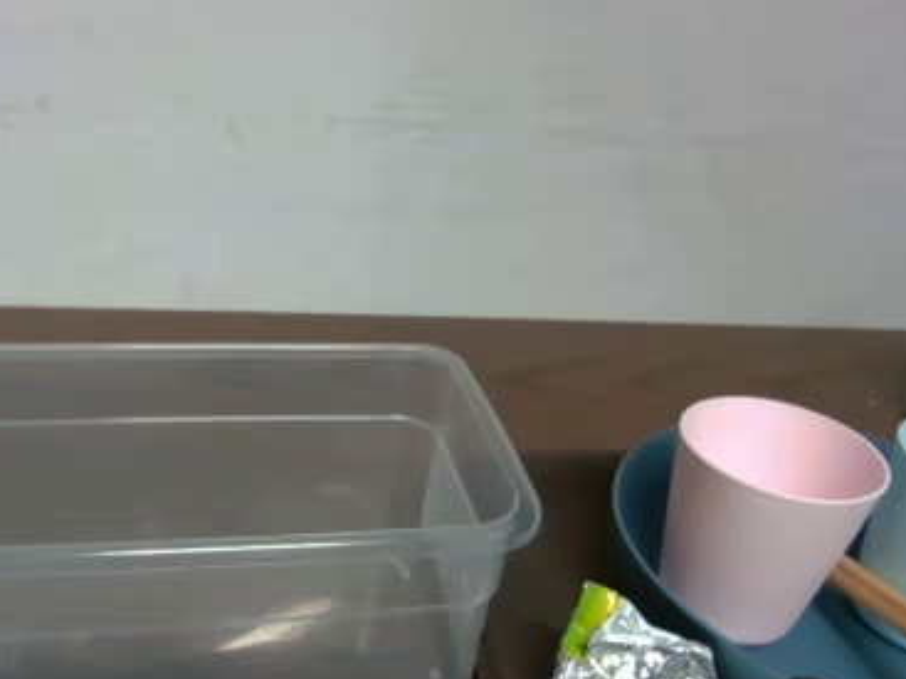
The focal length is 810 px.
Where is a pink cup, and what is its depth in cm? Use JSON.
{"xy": [751, 549], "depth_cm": 29.6}
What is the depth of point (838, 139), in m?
0.580
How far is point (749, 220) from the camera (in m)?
0.605
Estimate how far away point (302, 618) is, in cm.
24.8
